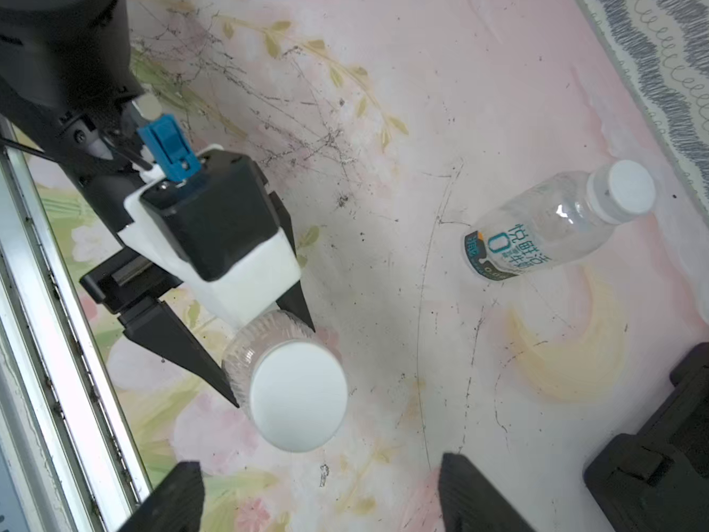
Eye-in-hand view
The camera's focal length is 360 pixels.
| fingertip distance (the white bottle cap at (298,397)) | 0.045 m |
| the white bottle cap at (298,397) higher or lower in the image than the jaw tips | higher |
